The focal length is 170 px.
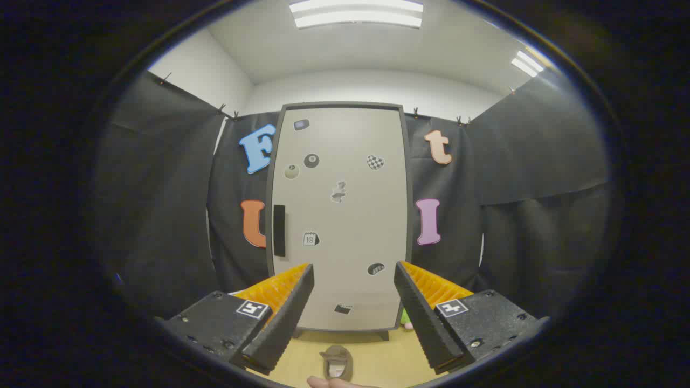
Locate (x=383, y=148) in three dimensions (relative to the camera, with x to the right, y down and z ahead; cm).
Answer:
(8.9, -14.8, 45.1)

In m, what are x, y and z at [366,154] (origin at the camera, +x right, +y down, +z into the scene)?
(0.044, -0.125, 0.449)

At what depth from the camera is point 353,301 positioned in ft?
1.298

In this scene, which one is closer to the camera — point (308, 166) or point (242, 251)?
point (308, 166)

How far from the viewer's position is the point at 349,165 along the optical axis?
1.461 feet

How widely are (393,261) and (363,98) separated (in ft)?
5.478

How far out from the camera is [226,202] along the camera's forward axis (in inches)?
33.03

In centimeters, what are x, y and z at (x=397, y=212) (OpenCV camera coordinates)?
(12.0, 4.9, 42.8)

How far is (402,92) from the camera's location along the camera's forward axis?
4.811 ft

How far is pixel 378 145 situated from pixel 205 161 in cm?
103.1

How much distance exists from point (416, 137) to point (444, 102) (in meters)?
1.083

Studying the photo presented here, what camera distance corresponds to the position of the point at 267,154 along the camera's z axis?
0.904 metres

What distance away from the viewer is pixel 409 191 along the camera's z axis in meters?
0.435

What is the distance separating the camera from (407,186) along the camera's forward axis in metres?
0.437

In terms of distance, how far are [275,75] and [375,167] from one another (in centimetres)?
219.7

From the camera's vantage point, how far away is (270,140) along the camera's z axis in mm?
914

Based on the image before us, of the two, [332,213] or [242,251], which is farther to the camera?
[242,251]

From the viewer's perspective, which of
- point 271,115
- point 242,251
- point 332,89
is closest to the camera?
point 242,251

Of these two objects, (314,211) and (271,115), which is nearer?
(314,211)

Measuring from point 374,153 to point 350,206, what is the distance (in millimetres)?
173

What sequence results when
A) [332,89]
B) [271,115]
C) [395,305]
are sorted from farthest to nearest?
[332,89] → [271,115] → [395,305]

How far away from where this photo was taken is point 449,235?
901mm

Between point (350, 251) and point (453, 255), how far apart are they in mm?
837
